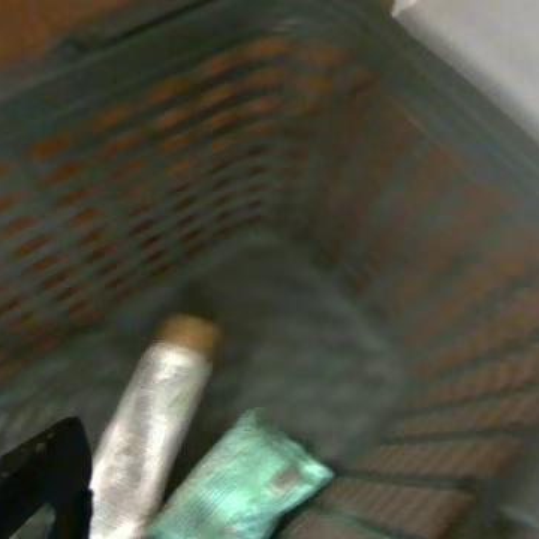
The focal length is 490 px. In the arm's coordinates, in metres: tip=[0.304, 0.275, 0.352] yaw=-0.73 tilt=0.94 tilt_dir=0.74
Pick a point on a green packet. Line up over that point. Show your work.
Green packet: at (256, 479)
Going straight down, the gripper lands at: (247, 498)
Gap right in the image ≈ 0.006 m
Gap up in the image ≈ 0.012 m
Image right, in the arm's axes = (cos(yaw), sin(yaw)) = (cos(-0.73), sin(-0.73)) = (0.745, -0.667)
Image up, in the arm's axes = (-sin(yaw), cos(yaw)) = (0.667, 0.745)
Move = gap right × image right + gap up × image up = 0.006 × (0.745, -0.667) + 0.012 × (0.667, 0.745) = (0.012, 0.005) m
Goal = tip + move = (0.304, 0.275) + (0.012, 0.005) = (0.316, 0.280) m
Length of the move = √(0.012² + 0.005²) = 0.013 m
Lined up to begin with (within 0.02 m)? 0.013 < 0.02, so yes
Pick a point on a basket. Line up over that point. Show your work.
Basket: at (430, 225)
Going straight down, the gripper lands at: (247, 498)
Gap right in the image ≈ 0.106 m
Gap up in the image ≈ 0.163 m
Image right, in the arm's axes = (cos(yaw), sin(yaw)) = (cos(-0.73), sin(-0.73)) = (0.745, -0.667)
Image up, in the arm's axes = (-sin(yaw), cos(yaw)) = (0.667, 0.745)
Move = gap right × image right + gap up × image up = 0.106 × (0.745, -0.667) + 0.163 × (0.667, 0.745) = (0.188, 0.051) m
Goal = tip + move = (0.304, 0.275) + (0.188, 0.051) = (0.492, 0.326) m
Length of the move = √(0.188² + 0.051²) = 0.195 m
Lined up to begin with (within 0.02 m)? 0.195 ≥ 0.02, so no
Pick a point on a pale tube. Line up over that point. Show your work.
Pale tube: at (153, 427)
Going straight down, the gripper lands at: (247, 498)
Gap right in the image ≈ -0.069 m
Gap up in the image ≈ 0.043 m
Image right, in the arm's axes = (cos(yaw), sin(yaw)) = (cos(-0.73), sin(-0.73)) = (0.745, -0.667)
Image up, in the arm's axes = (-sin(yaw), cos(yaw)) = (0.667, 0.745)
Move = gap right × image right + gap up × image up = -0.069 × (0.745, -0.667) + 0.043 × (0.667, 0.745) = (-0.023, 0.078) m
Goal = tip + move = (0.304, 0.275) + (-0.023, 0.078) = (0.281, 0.353) m
Length of the move = √((-0.023)² + 0.078²) = 0.081 m
Lined up to begin with (within 0.02 m)? 0.081 ≥ 0.02, so no
